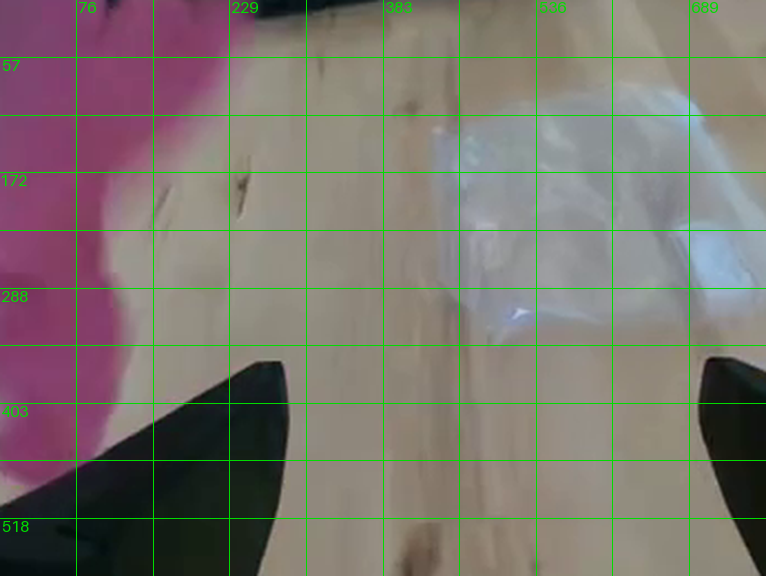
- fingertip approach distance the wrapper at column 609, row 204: 26.6 cm
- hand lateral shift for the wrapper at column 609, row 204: right by 8.1 cm
